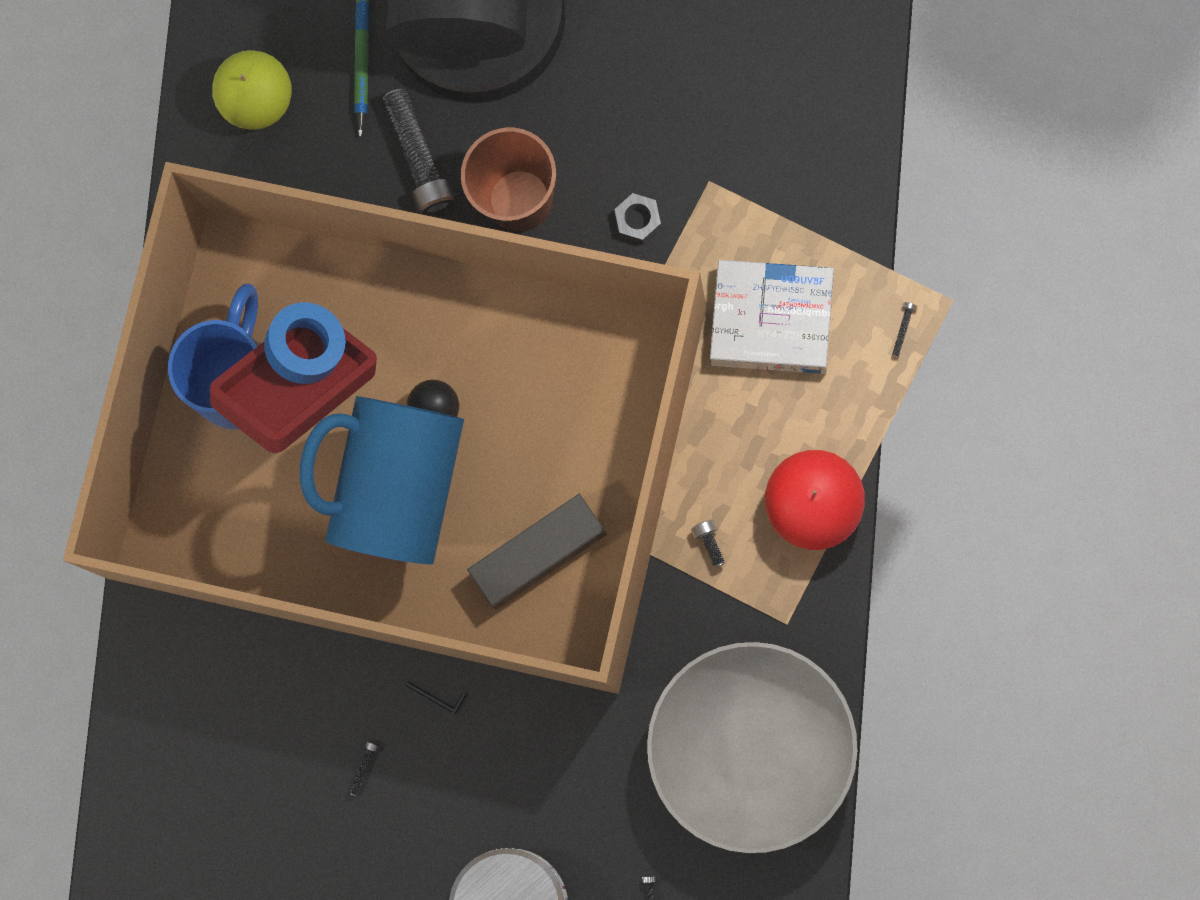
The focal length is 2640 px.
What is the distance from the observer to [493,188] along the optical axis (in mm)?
2024

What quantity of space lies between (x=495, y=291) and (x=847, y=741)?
0.43 meters

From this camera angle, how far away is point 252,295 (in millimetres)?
1979

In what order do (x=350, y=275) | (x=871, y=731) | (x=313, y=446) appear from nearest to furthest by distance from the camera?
(x=313, y=446) → (x=350, y=275) → (x=871, y=731)

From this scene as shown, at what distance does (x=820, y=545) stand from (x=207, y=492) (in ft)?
1.54

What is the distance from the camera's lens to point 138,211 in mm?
2691

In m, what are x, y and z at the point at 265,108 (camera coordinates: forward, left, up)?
(2.006, 0.255, 0.260)

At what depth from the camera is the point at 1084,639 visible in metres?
2.55

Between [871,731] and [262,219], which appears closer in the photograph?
[262,219]

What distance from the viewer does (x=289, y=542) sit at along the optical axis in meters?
1.99

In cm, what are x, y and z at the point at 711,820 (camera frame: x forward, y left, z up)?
(191.8, -8.1, -27.0)

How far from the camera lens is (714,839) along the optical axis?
1.90 metres

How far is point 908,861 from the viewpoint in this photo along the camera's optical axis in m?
2.53

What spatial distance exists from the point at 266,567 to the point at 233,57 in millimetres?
390

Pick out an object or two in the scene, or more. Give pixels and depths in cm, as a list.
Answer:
- mug [387,479]: 188.3 cm
- bolt [709,540]: 195.8 cm

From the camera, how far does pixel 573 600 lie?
6.460 ft

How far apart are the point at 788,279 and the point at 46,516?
0.99 metres

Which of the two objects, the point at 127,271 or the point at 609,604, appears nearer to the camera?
the point at 609,604
